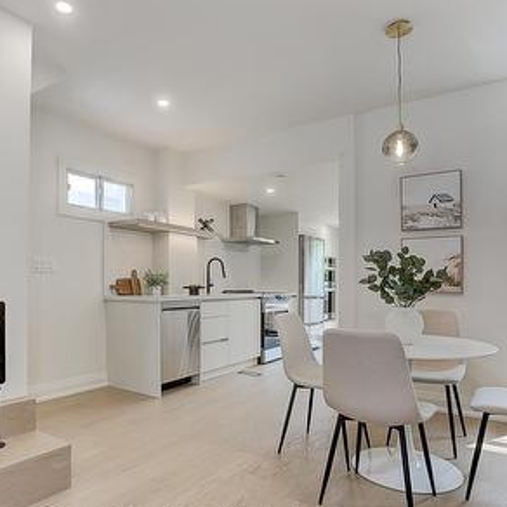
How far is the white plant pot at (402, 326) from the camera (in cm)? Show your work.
Endpoints: (405, 307), (405, 345)
Physical span ≈ 21.4 cm
Apparent span = 345 − 307 = 38 px
Focal length ≈ 420 px
Depth = focal length × physical span / apparent span = 420 × 21.4 / 38 = 236.5 cm
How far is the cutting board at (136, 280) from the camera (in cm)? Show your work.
Endpoints: (135, 269), (137, 295)
Physical span ≈ 28.9 cm
Apparent span = √((137 − 135)² + (295 − 269)²) = 26 px
Depth = focal length × physical span / apparent span = 420 × 28.9 / 26 = 466.8 cm
